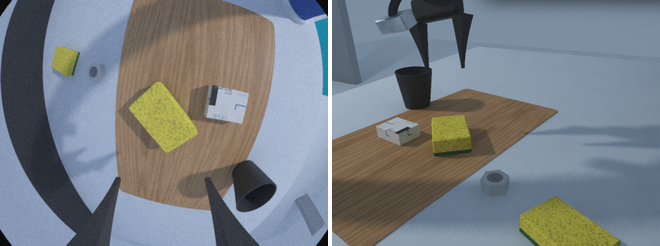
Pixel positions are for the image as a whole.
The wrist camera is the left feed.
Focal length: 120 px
- If I drew a straight line from the cup near x=248, y=182 to the point at x=104, y=115, how long would it be in m? Tell me briefly.
- Looks like 0.329 m.
- Which object has the greater depth, the point at x=55, y=168 or the nut near x=92, y=71? Answer in a sentence.
- I think the point at x=55, y=168.
- Between the point at x=55, y=168 and the box near x=225, y=104, how far is it in m? Tell me briefly.
- roughly 0.674 m
- Does the cup near x=248, y=182 sit beyond the 0.13 m mark from the camera?
- yes
